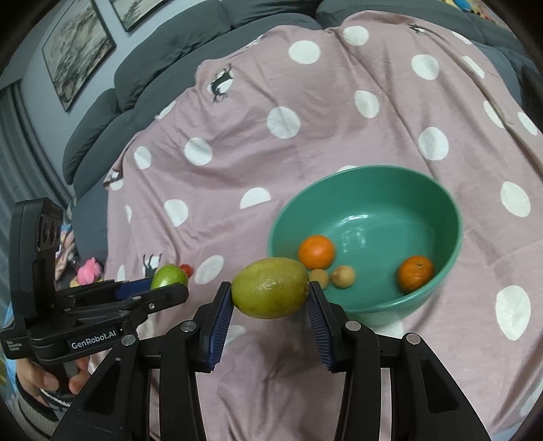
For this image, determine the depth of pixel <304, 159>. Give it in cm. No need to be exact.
42 cm
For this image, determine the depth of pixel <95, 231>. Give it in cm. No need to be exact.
62 cm
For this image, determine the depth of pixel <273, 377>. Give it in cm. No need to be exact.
16 cm
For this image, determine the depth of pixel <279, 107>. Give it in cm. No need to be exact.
38 cm
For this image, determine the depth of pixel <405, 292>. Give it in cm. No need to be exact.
18 cm
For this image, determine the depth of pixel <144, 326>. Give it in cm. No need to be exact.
30 cm
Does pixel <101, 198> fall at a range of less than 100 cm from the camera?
Yes
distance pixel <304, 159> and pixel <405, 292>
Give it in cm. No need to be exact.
33 cm
